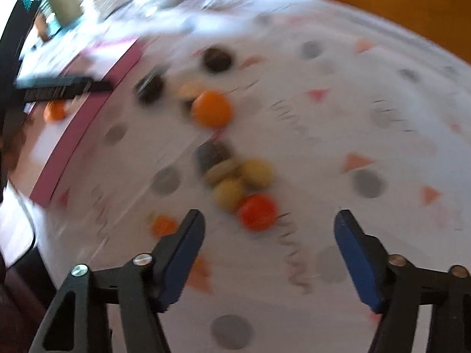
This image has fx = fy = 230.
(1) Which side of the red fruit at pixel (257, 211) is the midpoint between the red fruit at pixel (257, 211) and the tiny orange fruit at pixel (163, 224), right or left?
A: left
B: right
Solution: A
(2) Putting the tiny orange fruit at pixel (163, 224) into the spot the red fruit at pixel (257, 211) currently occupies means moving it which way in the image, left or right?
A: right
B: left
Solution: A
